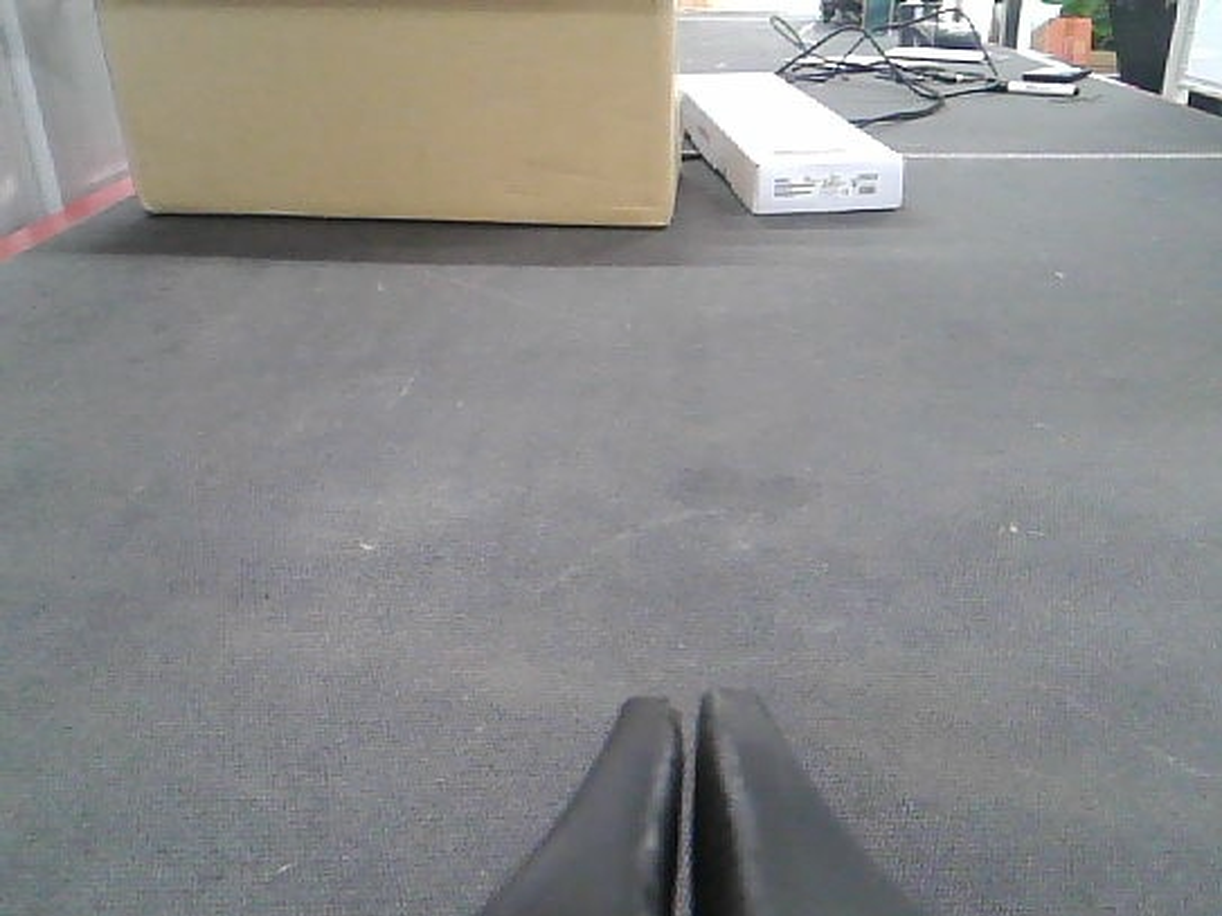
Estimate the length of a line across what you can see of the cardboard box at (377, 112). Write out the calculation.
Actual size: about 45.1 cm
Opposite edges: (120, 112), (674, 112)
Size in the image = 674 - 120 = 554 px
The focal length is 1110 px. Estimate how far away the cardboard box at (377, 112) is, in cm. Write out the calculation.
Distance = focal length * actual size / size in the image = 1110 * 45.1 / 554 = 90.4 cm
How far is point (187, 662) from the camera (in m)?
0.399
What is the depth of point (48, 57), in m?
1.010
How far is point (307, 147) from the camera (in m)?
0.930
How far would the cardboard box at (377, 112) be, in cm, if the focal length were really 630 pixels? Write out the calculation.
Distance = focal length * actual size / size in the image = 630 * 45.1 / 554 = 51.3 cm
